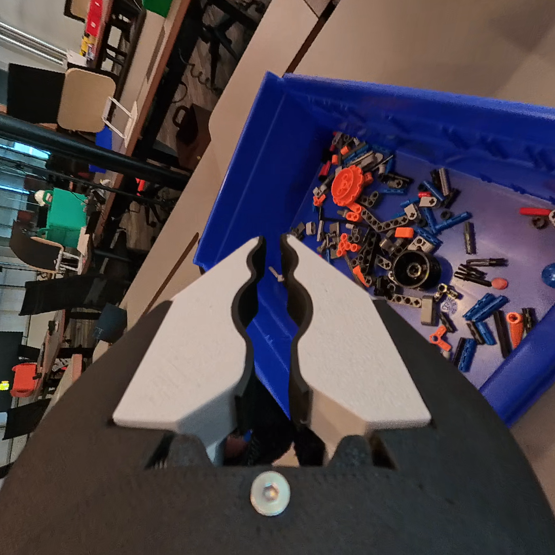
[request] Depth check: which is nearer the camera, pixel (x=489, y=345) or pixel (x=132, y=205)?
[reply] pixel (x=489, y=345)
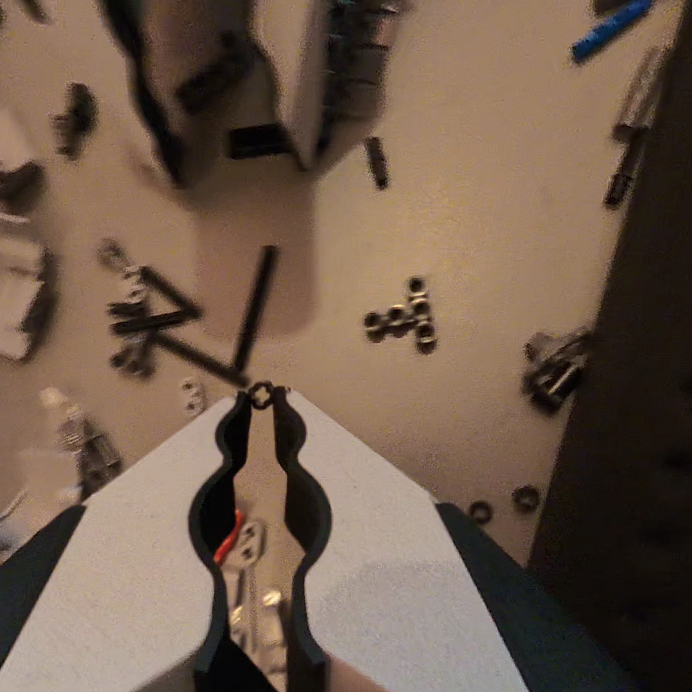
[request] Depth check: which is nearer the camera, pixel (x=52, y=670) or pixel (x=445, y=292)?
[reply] pixel (x=52, y=670)
